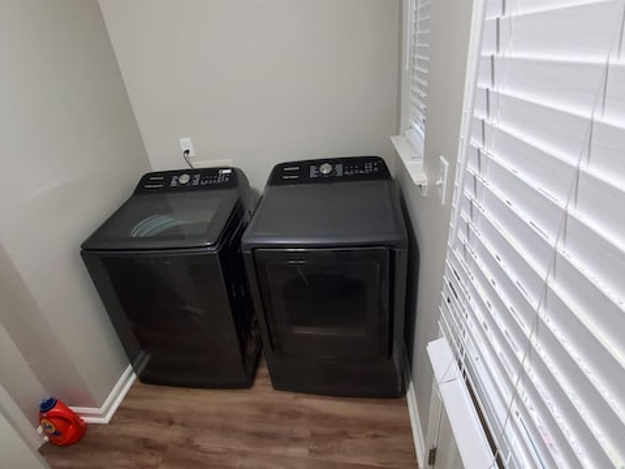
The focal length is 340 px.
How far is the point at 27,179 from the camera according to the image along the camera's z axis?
4.20ft

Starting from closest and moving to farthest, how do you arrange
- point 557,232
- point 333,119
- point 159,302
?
point 557,232 → point 159,302 → point 333,119

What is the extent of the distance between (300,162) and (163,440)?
1.54 meters

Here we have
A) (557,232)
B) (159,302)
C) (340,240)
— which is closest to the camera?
(557,232)

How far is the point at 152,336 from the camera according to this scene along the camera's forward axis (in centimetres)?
165

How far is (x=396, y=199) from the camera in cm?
152

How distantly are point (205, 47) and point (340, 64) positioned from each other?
27.6 inches

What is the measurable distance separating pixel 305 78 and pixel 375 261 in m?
1.06

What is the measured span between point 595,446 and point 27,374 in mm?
1952

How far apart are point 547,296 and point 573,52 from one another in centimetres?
30

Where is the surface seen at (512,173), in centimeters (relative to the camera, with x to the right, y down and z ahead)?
(30, -9, 54)

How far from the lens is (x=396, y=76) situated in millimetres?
1732

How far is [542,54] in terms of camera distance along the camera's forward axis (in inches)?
17.9

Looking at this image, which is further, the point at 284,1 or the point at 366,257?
the point at 284,1

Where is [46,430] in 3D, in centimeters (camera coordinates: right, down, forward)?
(-124, 91, 153)

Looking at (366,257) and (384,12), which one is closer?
(366,257)

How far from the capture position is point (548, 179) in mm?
466

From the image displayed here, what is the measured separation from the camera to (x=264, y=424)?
1.62 meters

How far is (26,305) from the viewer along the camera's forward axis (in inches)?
51.8

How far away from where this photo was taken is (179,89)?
1837mm

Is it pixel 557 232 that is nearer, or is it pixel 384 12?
pixel 557 232

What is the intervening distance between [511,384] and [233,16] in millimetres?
1847

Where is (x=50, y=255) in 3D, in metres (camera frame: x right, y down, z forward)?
(-1.09, 0.09, 1.37)
